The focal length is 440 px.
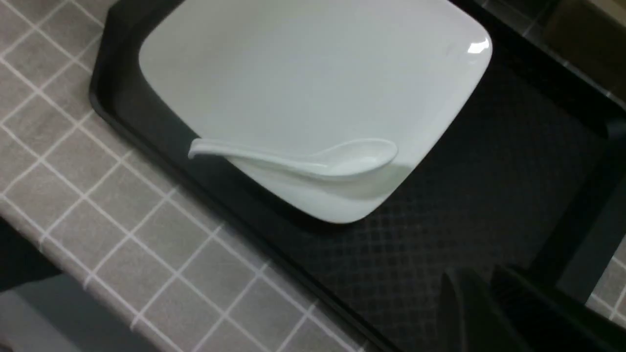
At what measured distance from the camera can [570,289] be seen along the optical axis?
336 millimetres

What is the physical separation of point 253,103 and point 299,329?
18.9 centimetres

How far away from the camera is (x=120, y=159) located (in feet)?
1.180

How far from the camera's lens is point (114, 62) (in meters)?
0.371

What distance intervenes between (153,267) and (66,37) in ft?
0.707

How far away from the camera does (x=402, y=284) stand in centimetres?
34.9

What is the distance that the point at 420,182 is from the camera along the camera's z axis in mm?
374

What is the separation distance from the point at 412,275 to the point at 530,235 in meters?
0.107

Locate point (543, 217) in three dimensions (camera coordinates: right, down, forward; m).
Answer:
(0.187, 0.028, 0.376)

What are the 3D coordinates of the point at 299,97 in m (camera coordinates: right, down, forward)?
(-0.019, -0.076, 0.386)

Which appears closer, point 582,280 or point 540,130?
point 582,280

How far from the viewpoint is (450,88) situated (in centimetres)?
39.1

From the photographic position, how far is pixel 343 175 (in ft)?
1.157

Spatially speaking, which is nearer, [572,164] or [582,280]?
[582,280]

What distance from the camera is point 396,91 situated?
15.53 inches

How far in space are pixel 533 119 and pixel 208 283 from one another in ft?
1.035

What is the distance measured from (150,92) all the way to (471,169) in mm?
280

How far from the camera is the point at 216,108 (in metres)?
0.375

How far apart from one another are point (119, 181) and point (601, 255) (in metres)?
0.383

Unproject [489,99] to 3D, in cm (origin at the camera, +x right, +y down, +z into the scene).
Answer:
(15.3, -7.8, 40.5)
